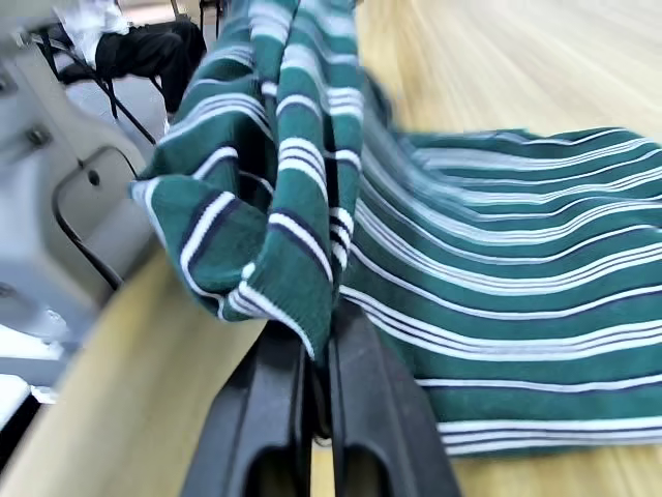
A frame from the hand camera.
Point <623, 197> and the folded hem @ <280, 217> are 226 millimetres apart.
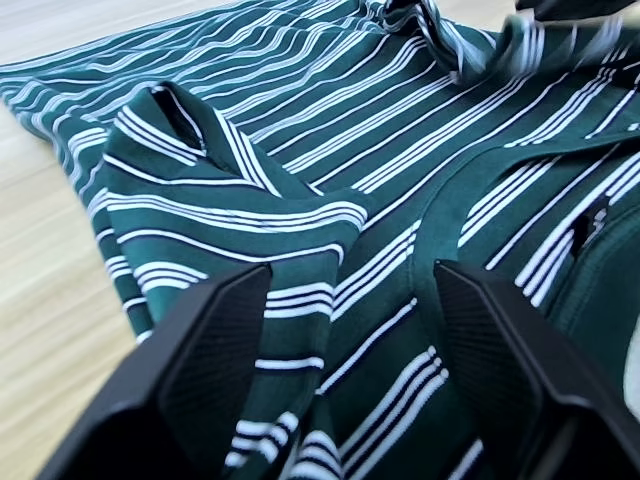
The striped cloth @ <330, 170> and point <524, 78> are 170 millimetres apart.
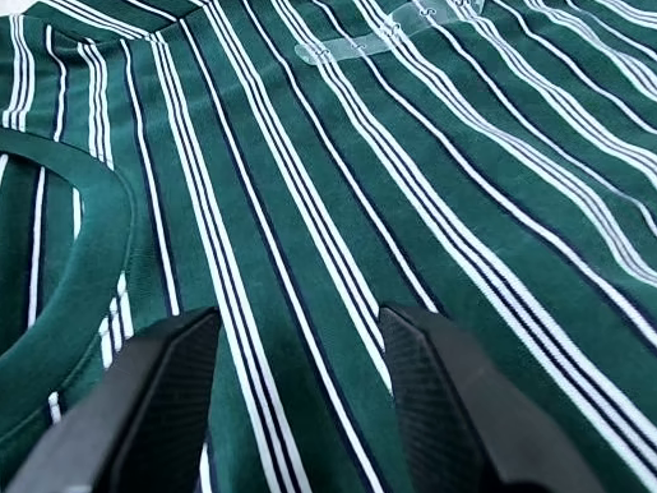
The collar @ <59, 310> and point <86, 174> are 70 millimetres apart.
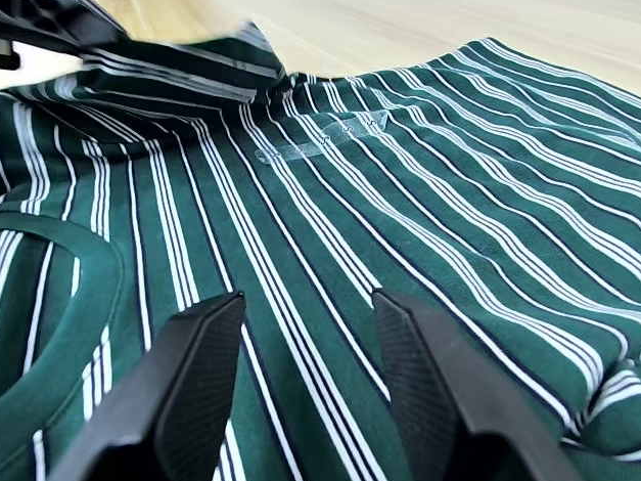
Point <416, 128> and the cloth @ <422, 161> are 39 millimetres apart.
